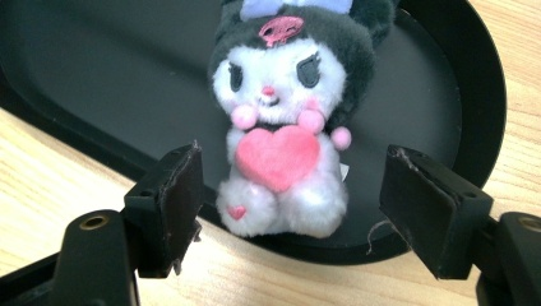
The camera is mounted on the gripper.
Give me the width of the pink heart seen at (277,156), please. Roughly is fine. 28 millimeters.
